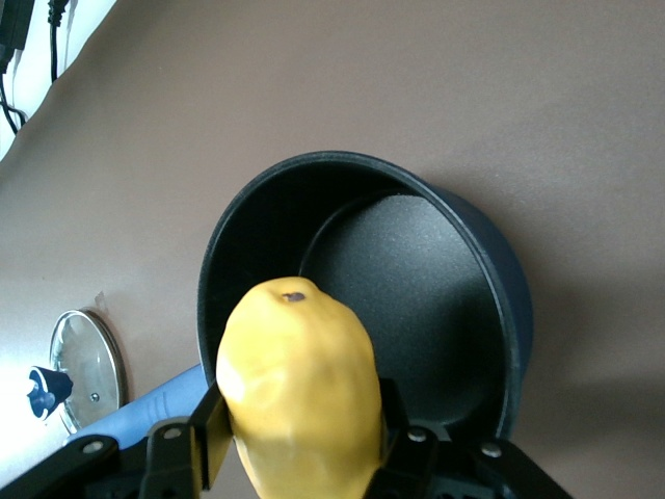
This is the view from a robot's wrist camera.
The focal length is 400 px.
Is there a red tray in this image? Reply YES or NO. NO
Compare point (x=208, y=261) with point (x=131, y=70): which one is closer to the camera? point (x=208, y=261)
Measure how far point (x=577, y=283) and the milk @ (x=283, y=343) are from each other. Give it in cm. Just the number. not in view
I'd like the distance from the camera to the pot @ (x=456, y=300). Give it in cm. Just the number. 23
